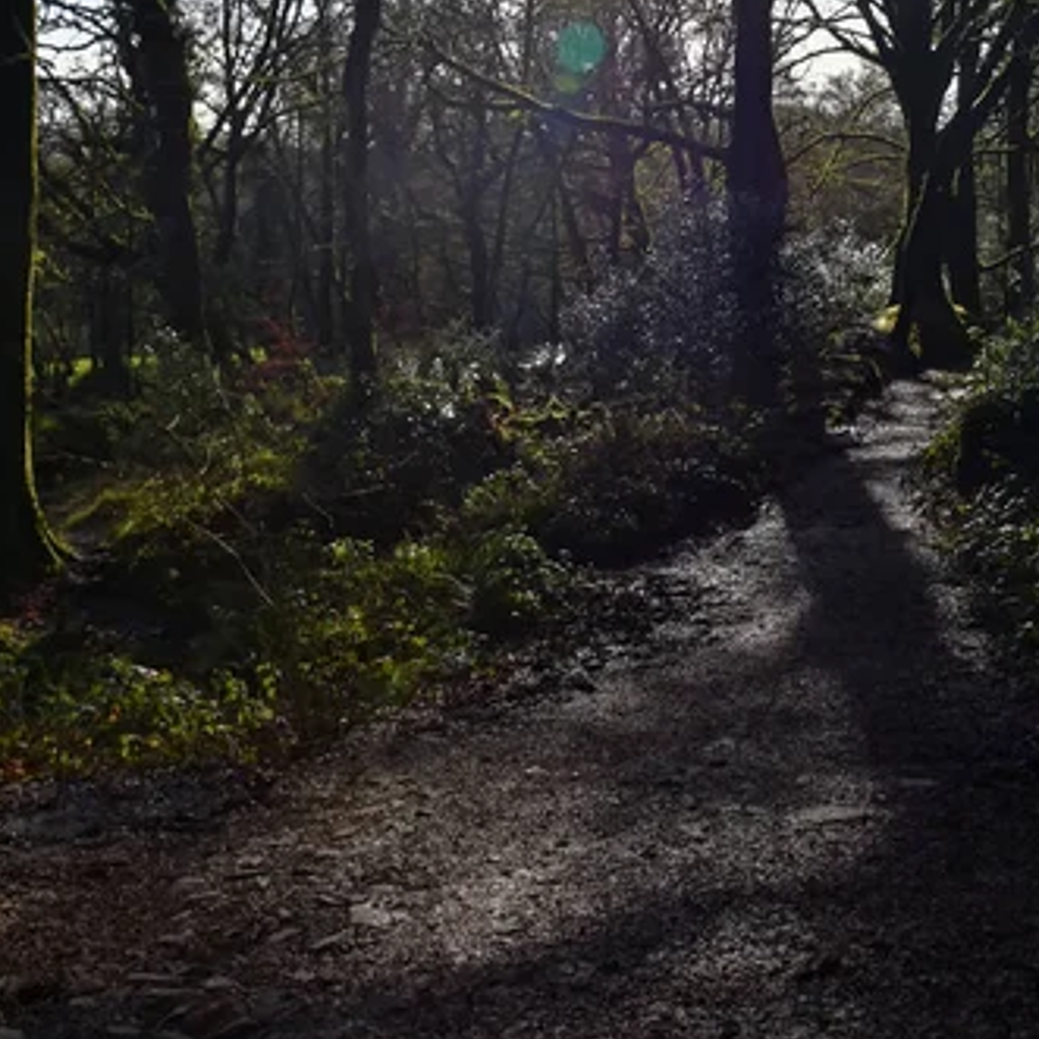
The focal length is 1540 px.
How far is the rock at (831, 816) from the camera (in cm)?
542.2
